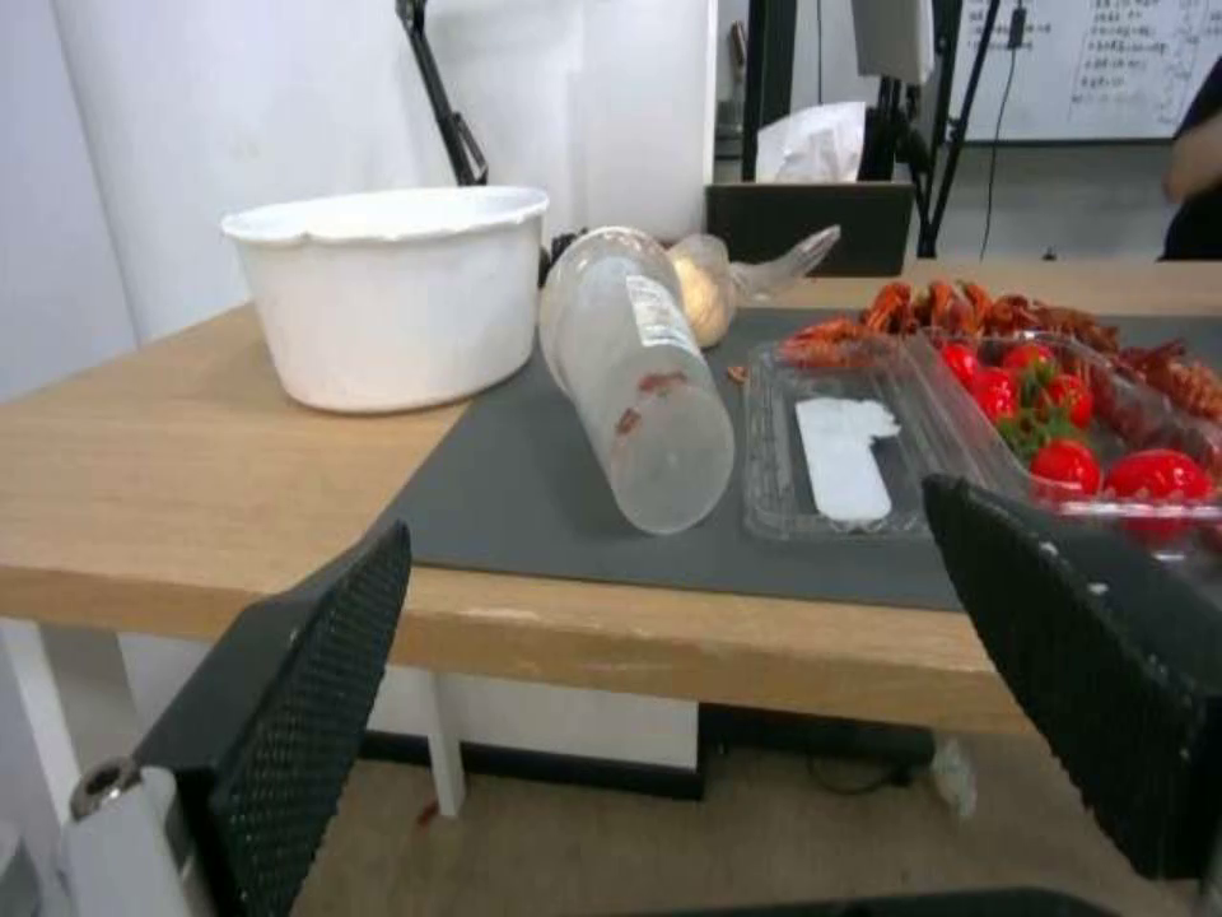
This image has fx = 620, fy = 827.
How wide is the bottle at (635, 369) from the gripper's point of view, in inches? 2.7 in
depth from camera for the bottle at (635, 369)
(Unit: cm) 27.1 cm
